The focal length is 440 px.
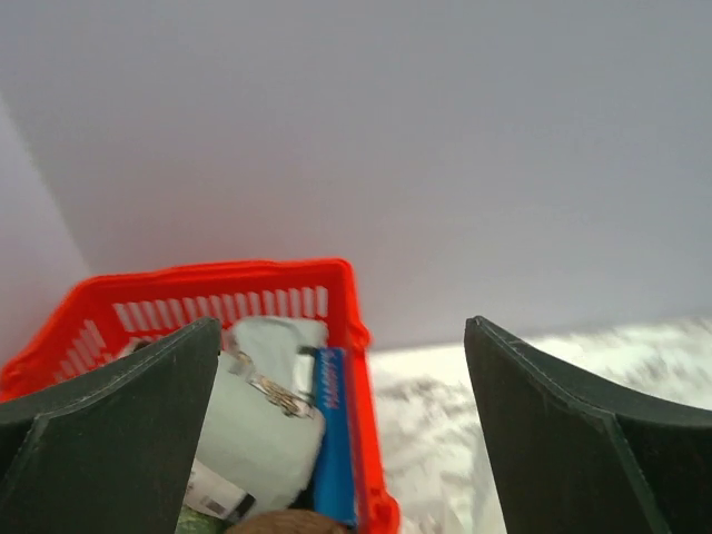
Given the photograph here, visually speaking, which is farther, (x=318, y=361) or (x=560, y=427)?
(x=318, y=361)

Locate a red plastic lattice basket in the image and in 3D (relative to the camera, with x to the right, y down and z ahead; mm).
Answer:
[224,273], at (-157, 1, 508)

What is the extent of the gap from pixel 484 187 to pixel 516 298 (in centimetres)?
21.1

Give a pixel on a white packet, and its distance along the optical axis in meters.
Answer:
(250, 423), 0.334 meters

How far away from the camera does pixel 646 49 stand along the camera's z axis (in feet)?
1.628

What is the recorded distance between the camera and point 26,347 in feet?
1.433

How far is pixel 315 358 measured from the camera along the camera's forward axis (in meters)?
0.463

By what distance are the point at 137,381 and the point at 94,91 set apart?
0.479 meters

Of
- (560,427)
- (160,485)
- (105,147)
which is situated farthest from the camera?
(105,147)

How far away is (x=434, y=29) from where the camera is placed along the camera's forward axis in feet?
1.508

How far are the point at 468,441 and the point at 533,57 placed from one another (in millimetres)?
482

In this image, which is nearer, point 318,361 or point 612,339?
point 318,361

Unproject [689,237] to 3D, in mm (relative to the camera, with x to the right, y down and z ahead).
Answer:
(506, -53, 659)

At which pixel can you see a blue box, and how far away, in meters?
(335, 446), 0.374 meters

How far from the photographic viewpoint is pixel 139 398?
9.6 centimetres

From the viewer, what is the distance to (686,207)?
62.9cm

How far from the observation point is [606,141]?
55.7cm

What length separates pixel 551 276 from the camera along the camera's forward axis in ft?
2.216

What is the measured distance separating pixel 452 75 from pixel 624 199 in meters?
0.320

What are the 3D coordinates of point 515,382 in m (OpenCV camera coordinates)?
(0.037, 0.026, 0.103)
